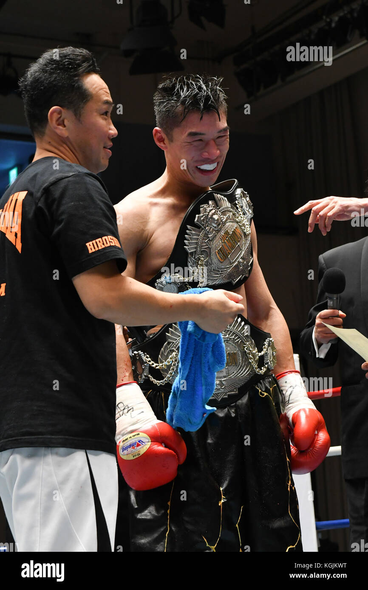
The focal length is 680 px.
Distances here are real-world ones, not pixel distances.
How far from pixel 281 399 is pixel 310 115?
4282mm

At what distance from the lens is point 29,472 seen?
1.12 m

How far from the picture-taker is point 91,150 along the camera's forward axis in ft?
4.45

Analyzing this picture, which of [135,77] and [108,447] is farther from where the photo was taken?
[135,77]

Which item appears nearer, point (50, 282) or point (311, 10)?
point (50, 282)

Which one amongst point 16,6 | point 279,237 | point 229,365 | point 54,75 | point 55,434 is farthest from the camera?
point 279,237

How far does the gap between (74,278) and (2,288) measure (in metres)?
0.15

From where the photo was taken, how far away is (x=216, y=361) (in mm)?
1411

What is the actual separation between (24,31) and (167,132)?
3.57m

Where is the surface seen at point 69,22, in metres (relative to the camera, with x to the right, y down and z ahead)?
(-0.81, -1.93, 4.82)

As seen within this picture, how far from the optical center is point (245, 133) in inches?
211

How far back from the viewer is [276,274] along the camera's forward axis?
5.65 m

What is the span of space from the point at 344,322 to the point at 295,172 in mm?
3816

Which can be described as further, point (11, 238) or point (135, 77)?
point (135, 77)

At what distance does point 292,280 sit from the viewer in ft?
18.7

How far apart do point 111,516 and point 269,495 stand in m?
0.52

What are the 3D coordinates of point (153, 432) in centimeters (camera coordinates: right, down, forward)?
(-7, 30, 148)

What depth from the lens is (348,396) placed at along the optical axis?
1.96m

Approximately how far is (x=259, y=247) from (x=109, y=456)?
14.5ft

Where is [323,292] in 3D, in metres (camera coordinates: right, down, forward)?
(0.44, -0.01, 2.15)

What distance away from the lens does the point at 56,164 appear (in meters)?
1.25

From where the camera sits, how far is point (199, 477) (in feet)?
5.09

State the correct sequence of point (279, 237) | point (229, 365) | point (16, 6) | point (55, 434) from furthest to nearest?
1. point (279, 237)
2. point (16, 6)
3. point (229, 365)
4. point (55, 434)
